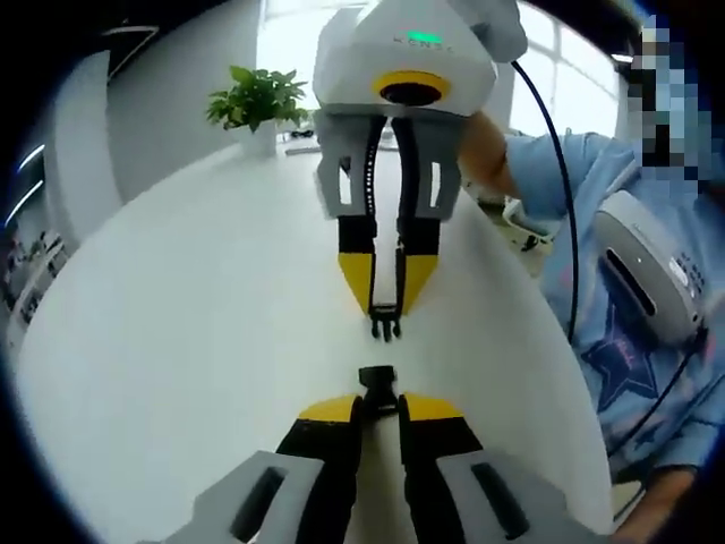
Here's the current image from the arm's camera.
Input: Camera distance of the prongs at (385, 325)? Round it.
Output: 6 in
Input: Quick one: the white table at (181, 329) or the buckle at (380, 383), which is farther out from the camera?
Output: the white table
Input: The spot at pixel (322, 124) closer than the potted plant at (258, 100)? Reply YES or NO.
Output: YES
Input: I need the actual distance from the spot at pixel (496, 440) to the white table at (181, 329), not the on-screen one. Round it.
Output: 10 in
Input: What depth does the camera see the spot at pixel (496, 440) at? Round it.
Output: 4 in
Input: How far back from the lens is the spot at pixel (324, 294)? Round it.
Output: 7 in
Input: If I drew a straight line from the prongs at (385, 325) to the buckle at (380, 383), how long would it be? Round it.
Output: 2 in
